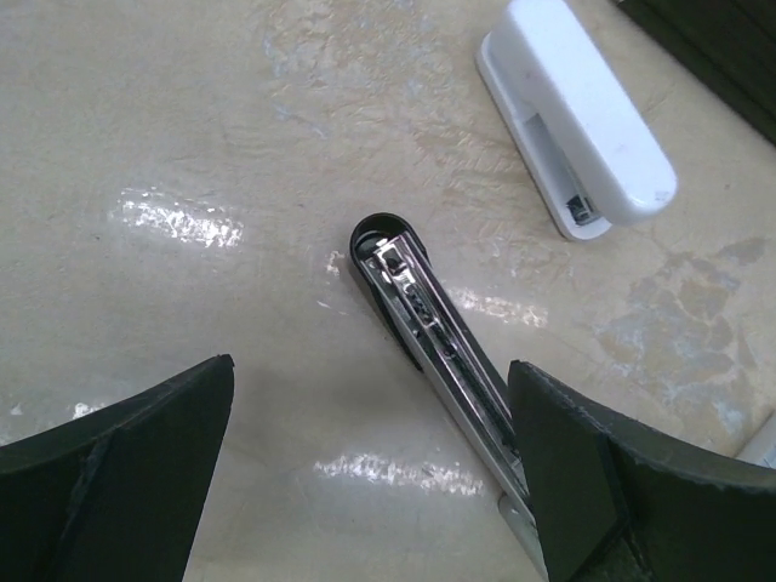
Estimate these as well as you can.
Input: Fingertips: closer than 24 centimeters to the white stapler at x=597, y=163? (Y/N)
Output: Y.
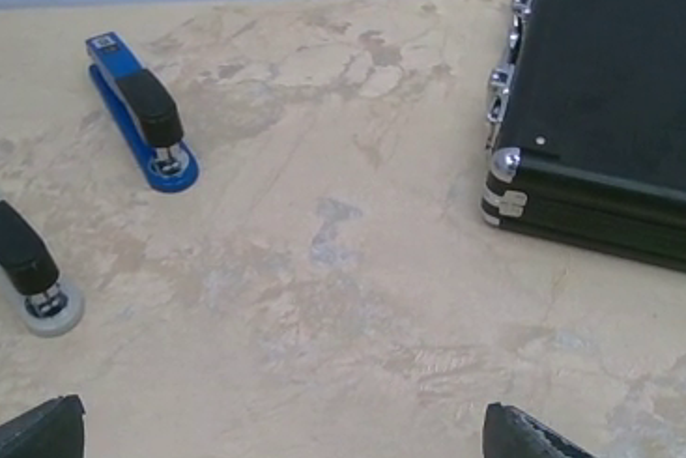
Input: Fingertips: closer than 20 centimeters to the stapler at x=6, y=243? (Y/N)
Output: N.
